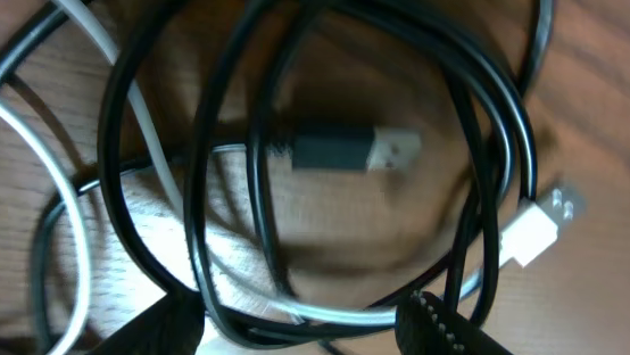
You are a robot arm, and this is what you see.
1. Give the 3D distance separating the spot at (552, 209) and the spot at (466, 242). Roughly is fine.
4 cm.
2. what's the real distance the spot at (512, 145) to the spot at (389, 60)
Roughly is fine.
5 cm.
3. How far away from the viewer does the spot at (466, 242) sit? Roughly is fine.
13 cm.
4. In this picture, how far from the camera is the spot at (552, 209)? Roughly is fine.
13 cm.
5. What's the range from the camera to the spot at (432, 134)? Roughly is fine.
12 cm.
6. For this image, determine the depth of the spot at (143, 220). Roughly is fine.
10 cm.
